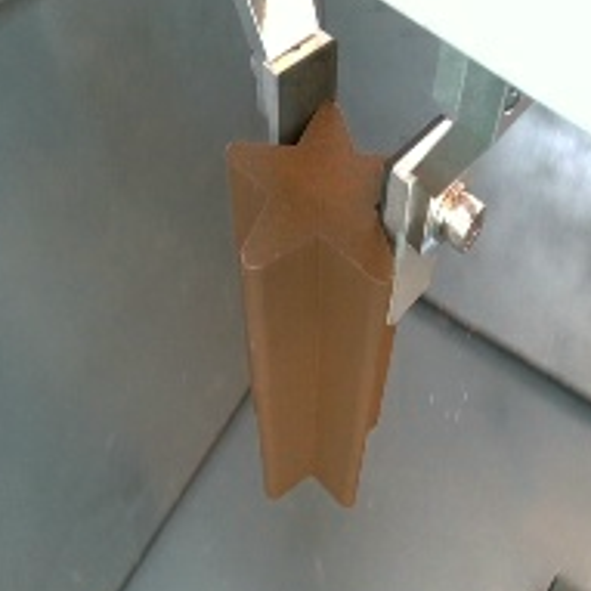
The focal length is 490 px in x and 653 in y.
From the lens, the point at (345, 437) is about 6.2 in away.
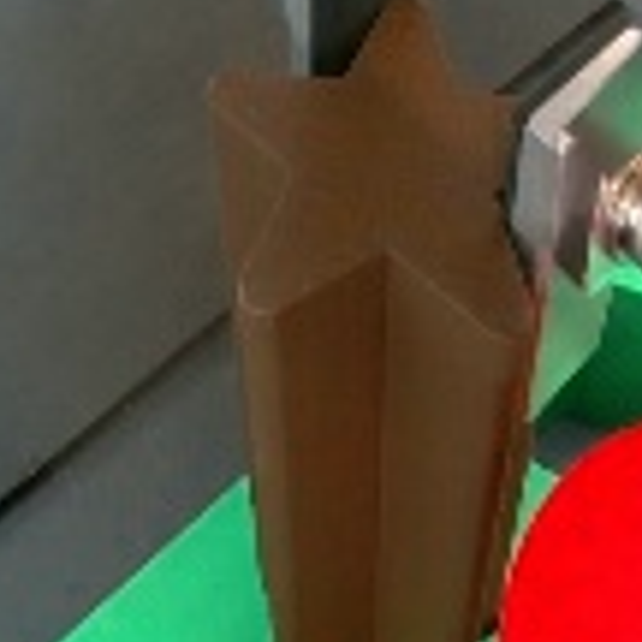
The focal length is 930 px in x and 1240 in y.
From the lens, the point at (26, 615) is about 10.7 in away.
